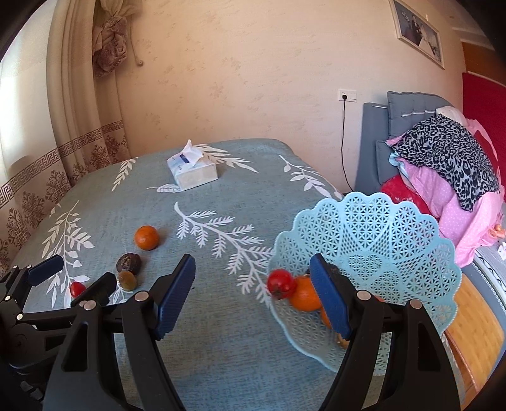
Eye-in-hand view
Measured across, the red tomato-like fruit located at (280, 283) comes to 2.4 cm.
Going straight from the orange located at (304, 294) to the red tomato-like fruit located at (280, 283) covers 2.6 cm.
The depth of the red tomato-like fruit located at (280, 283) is 15.5 cm.
